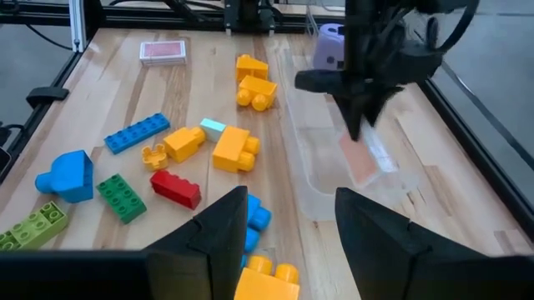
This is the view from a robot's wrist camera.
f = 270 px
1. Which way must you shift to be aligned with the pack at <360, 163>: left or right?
right
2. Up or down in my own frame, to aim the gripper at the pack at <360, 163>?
down
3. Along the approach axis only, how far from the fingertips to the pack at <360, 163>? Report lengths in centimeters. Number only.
24.7
